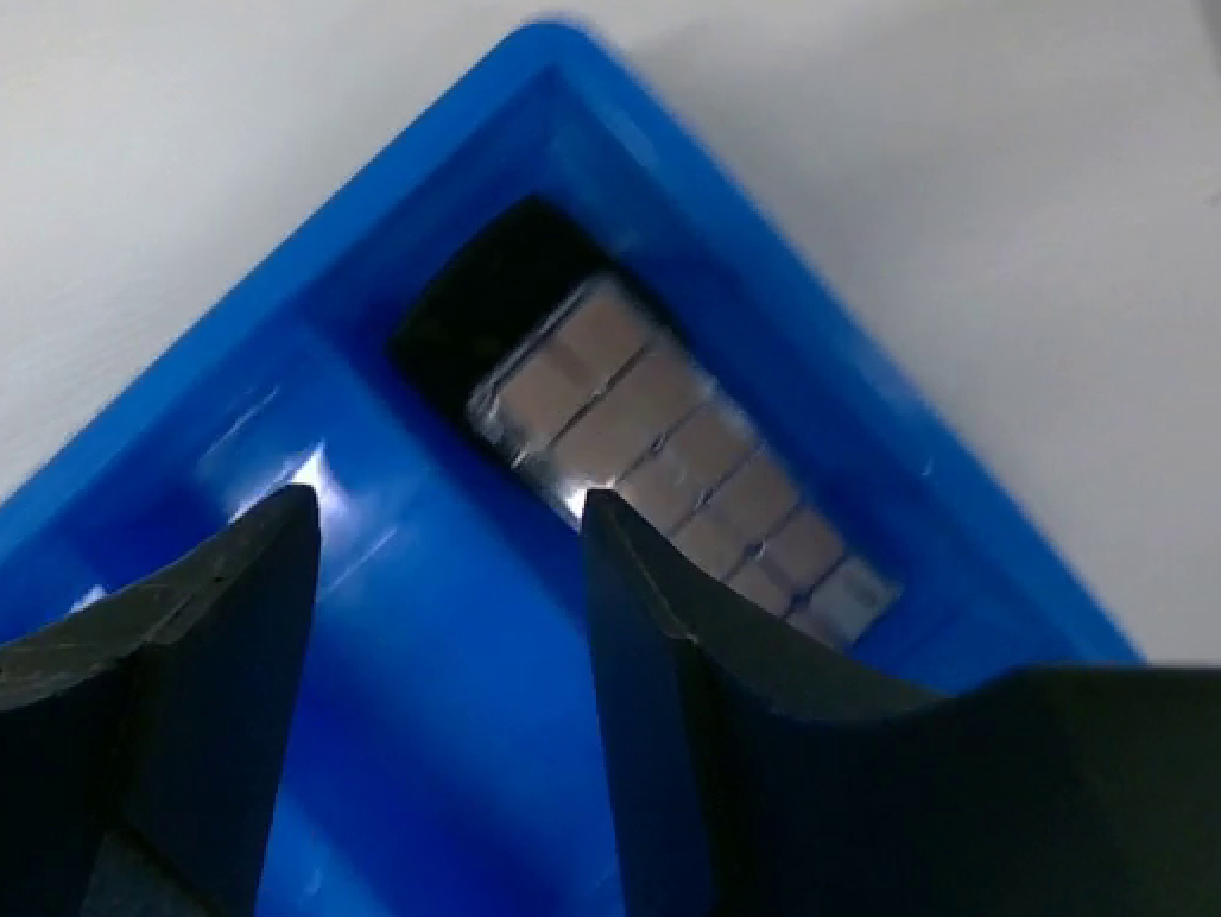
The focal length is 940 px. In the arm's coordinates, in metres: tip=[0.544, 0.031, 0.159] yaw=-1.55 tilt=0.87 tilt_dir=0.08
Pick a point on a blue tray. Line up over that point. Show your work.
Blue tray: pixel (445, 816)
Spot straight below the gripper: (490, 457)
Offset right in the image ~ -0.015 m
Offset up in the image ~ -0.112 m
Image right, in the arm's axes = (cos(yaw), sin(yaw)) = (cos(-1.55), sin(-1.55)) = (0.021, -1.000)
Image up, in the arm's axes = (-sin(yaw), cos(yaw)) = (1.000, 0.021)
Move = offset right * image right + offset up * image up = -0.015 * (0.021, -1.000) + (-0.112) * (1.000, 0.021) = (-0.112, 0.013) m
New position = tip + move = (0.544, 0.031) + (-0.112, 0.013) = (0.432, 0.044) m
Length of the move = sqrt((-0.112)**2 + 0.013**2) = 0.113 m
Lined up already (within 0.02 m)? 0.113 >= 0.02, so no
